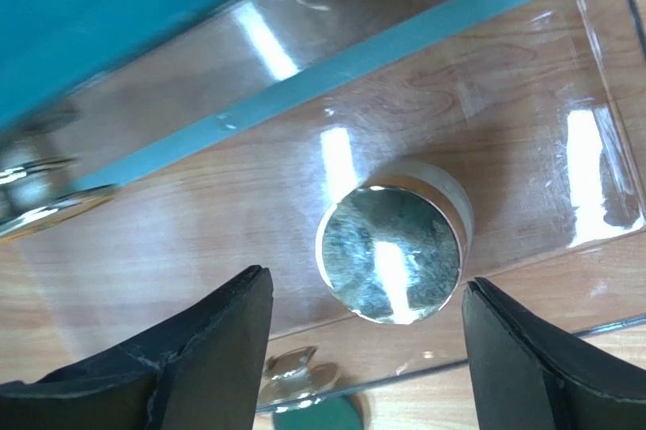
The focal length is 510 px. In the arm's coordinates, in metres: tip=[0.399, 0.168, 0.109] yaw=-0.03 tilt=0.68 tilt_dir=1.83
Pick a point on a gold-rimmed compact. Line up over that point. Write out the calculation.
Gold-rimmed compact: at (391, 250)
Spot straight below the gripper: (383, 260)
Error right in the picture ≈ 0.003 m
Error up in the picture ≈ 0.004 m
Picture right, in the arm's axes = (cos(yaw), sin(yaw)) = (cos(-0.03), sin(-0.03)) = (1.000, -0.030)
Picture up, in the arm's axes = (-sin(yaw), cos(yaw)) = (0.030, 1.000)
Move = error right × picture right + error up × picture up = 0.003 × (1.000, -0.030) + 0.004 × (0.030, 1.000) = (0.003, 0.004) m
Target = tip + move = (0.399, 0.168) + (0.003, 0.004) = (0.402, 0.172) m
Length of the move = √(0.003² + 0.004²) = 0.005 m
Lined up to begin with (within 0.02 m)? 0.005 < 0.02, so yes
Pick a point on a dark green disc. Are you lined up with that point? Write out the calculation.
Dark green disc: at (317, 428)
Spot straight below the gripper: (383, 260)
Error right in the picture ≈ -0.050 m
Error up in the picture ≈ -0.118 m
Picture right, in the arm's axes = (cos(yaw), sin(yaw)) = (cos(-0.03), sin(-0.03)) = (1.000, -0.030)
Picture up, in the arm's axes = (-sin(yaw), cos(yaw)) = (0.030, 1.000)
Move = error right × picture right + error up × picture up = -0.050 × (1.000, -0.030) + (-0.118) × (0.030, 1.000) = (-0.054, -0.116) m
Target = tip + move = (0.399, 0.168) + (-0.054, -0.116) = (0.345, 0.052) m
Length of the move = √((-0.054)² + (-0.116)²) = 0.128 m
Lined up (within 0.02 m)? 0.128 ≥ 0.02, so no
